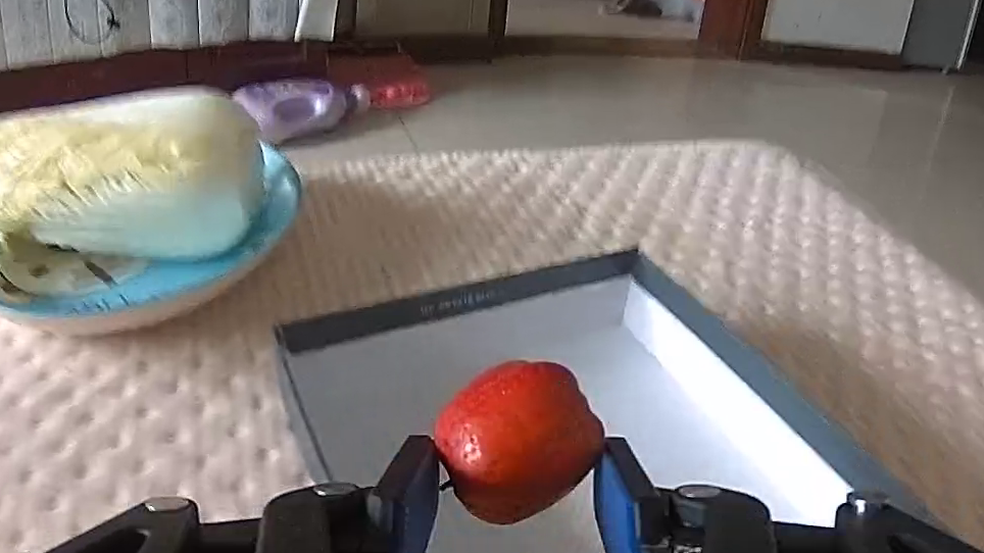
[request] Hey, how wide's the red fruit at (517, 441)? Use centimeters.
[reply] about 3.0 cm
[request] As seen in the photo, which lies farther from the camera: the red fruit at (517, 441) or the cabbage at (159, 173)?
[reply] the cabbage
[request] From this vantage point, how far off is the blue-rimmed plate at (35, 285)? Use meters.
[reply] about 0.342 m
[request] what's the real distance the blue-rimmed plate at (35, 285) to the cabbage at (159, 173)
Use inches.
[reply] about 3.9 in
